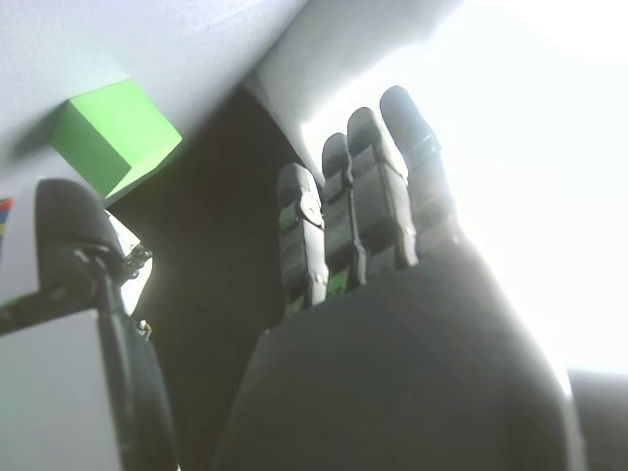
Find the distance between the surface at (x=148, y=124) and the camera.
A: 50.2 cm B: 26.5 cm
B: 26.5 cm
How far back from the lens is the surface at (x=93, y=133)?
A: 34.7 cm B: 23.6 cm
B: 23.6 cm
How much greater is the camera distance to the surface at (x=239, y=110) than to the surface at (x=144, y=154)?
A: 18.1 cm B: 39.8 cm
B: 39.8 cm
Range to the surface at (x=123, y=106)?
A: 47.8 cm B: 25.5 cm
B: 25.5 cm
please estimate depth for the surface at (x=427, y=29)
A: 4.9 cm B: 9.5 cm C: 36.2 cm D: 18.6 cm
C: 36.2 cm
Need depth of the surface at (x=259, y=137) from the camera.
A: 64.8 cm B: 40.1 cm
A: 64.8 cm
